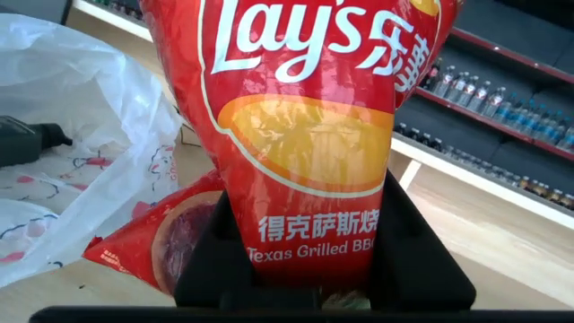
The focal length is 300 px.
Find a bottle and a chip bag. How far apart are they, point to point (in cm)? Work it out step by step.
Bottle: at (441, 86), depth ≈ 224.7 cm
Chip bag: at (293, 73), depth ≈ 6.7 cm
Gap in the image plane ≈ 132.2 cm
Depth gap = 224.7 − 6.7 = 218.0 cm
Total distance = √(gap in the image plane² + depth gap²) = √(132.2² + 218.0²) = 255.0 cm
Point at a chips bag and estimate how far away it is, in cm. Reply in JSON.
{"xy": [146, 250], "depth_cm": 9.5}
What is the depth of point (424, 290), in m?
0.065
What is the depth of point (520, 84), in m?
2.157
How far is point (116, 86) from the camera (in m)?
0.418
